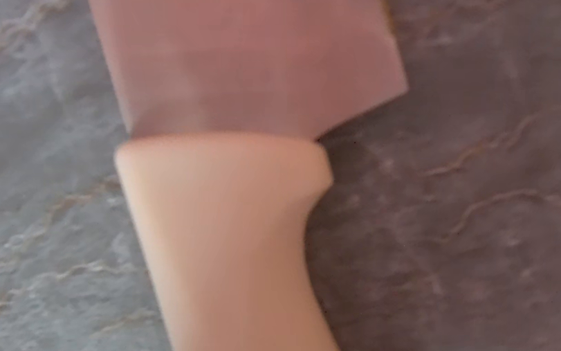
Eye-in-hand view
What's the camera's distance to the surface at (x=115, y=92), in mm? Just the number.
93
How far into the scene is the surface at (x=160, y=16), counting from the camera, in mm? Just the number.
86
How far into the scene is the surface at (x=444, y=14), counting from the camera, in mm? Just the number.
83
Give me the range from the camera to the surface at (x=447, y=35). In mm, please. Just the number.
83
